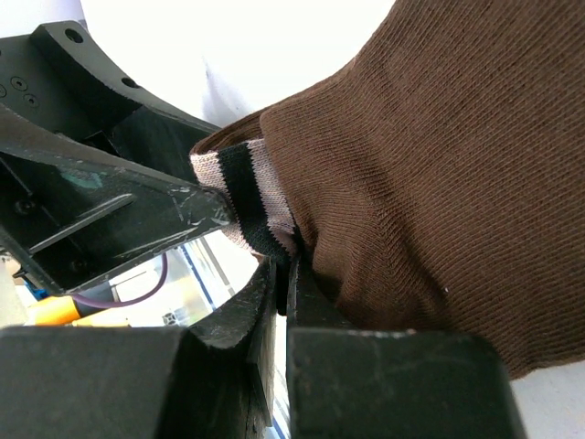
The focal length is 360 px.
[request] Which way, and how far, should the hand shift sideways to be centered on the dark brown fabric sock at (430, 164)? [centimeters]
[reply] 3.4 right
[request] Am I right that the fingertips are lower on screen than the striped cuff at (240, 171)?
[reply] yes
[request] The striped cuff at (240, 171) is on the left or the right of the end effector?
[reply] left
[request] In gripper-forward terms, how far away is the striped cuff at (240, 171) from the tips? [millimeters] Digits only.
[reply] 13
